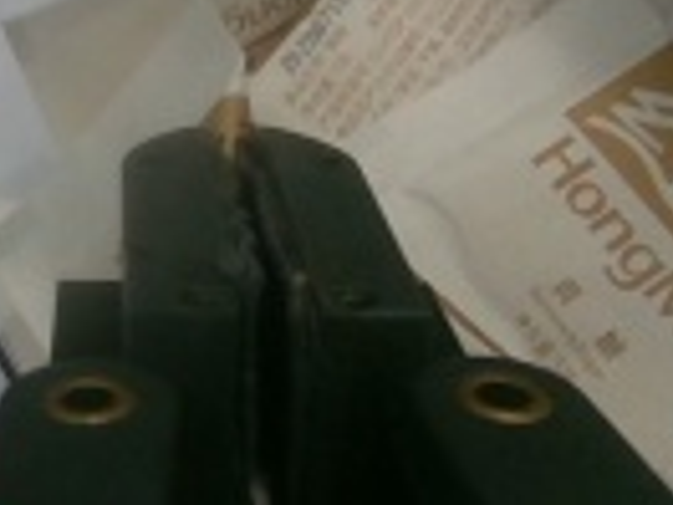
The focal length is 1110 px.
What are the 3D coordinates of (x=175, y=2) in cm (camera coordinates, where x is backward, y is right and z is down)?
(-16.4, -2.4, -3.8)

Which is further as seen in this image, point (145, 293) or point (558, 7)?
point (558, 7)

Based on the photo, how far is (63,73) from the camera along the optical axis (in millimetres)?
163

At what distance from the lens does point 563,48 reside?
0.487ft

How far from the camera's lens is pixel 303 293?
0.08 meters

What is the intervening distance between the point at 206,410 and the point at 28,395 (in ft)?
0.05

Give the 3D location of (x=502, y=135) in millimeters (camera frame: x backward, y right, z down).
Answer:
(-144, 20, -15)

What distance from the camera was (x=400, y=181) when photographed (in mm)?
141

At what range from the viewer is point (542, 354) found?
0.14m

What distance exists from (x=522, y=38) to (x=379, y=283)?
0.08 meters

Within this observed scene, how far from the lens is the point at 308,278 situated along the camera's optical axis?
0.08 m

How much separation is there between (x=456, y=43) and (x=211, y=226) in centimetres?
6.8

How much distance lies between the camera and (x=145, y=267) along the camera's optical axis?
85 mm

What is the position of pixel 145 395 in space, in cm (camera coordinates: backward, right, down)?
(-7.2, -1.3, 0.9)

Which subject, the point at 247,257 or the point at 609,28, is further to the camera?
the point at 609,28

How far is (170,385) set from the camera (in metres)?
0.07

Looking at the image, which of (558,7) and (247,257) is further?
(558,7)

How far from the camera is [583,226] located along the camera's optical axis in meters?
0.14
